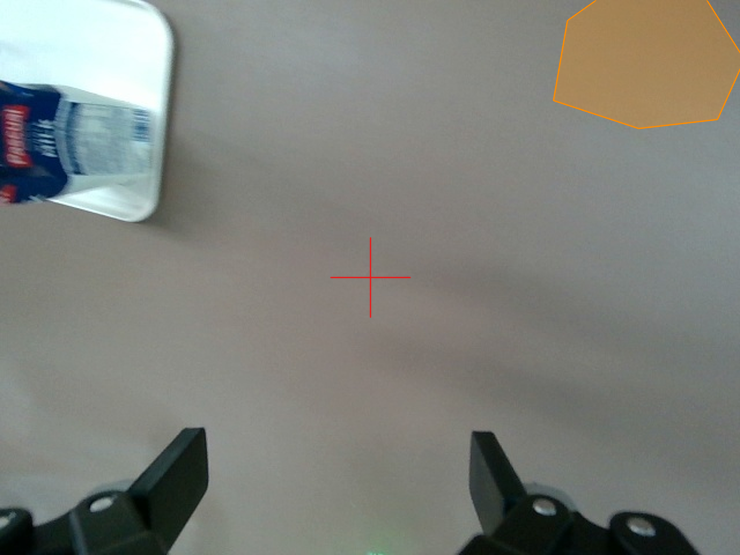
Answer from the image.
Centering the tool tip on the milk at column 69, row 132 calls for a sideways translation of 23 centimetres to the left.
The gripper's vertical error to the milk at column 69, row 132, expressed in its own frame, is 16 centimetres up.
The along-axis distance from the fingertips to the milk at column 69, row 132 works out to 22 centimetres.
